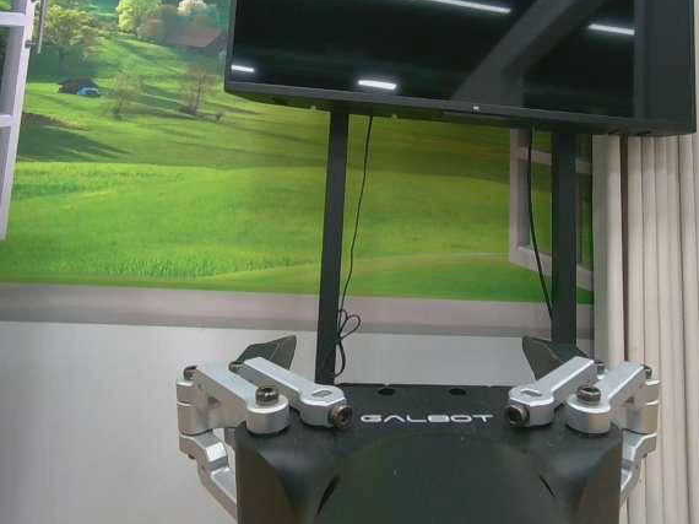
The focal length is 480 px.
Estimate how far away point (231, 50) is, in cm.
89.0
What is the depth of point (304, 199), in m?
1.14
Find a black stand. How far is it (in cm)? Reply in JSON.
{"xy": [565, 140], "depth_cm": 108.7}
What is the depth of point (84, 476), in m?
1.04
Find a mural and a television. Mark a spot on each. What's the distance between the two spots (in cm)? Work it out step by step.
Mural: pixel (160, 179), depth ≈ 111.8 cm
Television: pixel (499, 30), depth ≈ 96.0 cm
Gap in the image plane ≈ 80.9 cm
Depth gap = 111.8 - 96.0 = 15.8 cm
Distance = √(gap in the image plane² + depth gap²) = √(80.9² + 15.8²) = 82.4 cm
